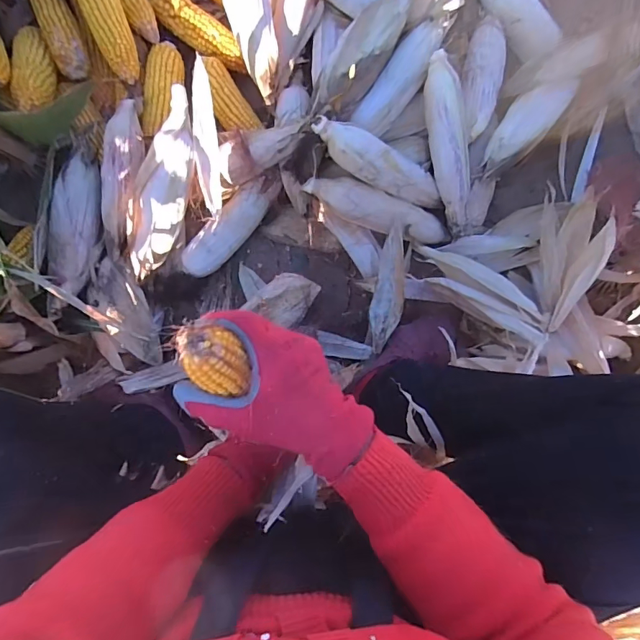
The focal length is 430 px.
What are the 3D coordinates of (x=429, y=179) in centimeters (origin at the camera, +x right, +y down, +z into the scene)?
(16.4, -21.1, 64.9)

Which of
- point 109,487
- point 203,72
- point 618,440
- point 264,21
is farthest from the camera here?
point 264,21

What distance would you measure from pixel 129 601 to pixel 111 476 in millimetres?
216

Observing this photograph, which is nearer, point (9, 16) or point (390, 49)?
point (390, 49)

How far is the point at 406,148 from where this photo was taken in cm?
68.6

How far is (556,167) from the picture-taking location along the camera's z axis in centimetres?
69.9

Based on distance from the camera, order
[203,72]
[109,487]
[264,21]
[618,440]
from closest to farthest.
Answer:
[618,440]
[109,487]
[203,72]
[264,21]

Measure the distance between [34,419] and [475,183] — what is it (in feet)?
2.102

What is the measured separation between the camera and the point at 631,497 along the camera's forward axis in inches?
14.32

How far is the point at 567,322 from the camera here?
2.086 feet

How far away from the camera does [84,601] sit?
0.275 meters

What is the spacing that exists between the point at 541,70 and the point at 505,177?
0.520ft

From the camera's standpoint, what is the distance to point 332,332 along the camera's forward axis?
67.3 centimetres

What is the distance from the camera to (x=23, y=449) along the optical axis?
38.8 cm

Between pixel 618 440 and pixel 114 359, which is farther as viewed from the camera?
pixel 114 359

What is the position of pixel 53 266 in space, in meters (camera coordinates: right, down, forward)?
(-0.386, -0.078, 0.627)

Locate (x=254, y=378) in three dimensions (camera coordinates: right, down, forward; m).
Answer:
(-0.046, 0.041, 0.306)

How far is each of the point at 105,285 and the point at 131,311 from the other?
0.064 meters

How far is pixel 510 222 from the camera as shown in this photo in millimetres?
700

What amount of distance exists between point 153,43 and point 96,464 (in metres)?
0.606

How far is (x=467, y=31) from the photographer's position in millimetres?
723

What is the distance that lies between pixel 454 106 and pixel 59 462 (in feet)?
2.137

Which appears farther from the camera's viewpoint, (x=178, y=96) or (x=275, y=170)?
(x=275, y=170)
